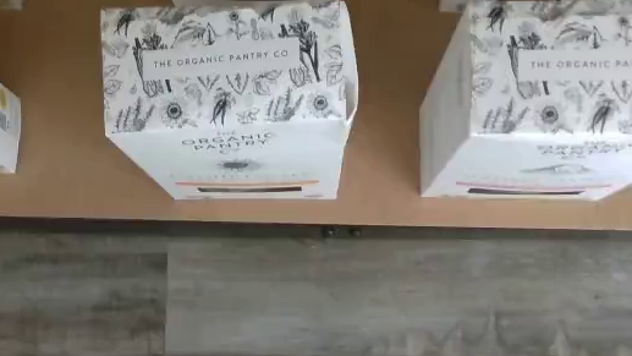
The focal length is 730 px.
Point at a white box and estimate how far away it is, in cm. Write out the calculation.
Position in the image: (231, 104)
Edge pixels: (105, 107), (357, 99)
Apparent span = sqrt((357 - 105)^2 + (107 - 99)^2) = 252 px
Actual span ≈ 12.3 cm
Depth = focal length * actual span / apparent span = 730 * 12.3 / 252 = 35.6 cm
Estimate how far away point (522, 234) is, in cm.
58.3
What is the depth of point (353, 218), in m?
0.531
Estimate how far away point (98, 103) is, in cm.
55.3
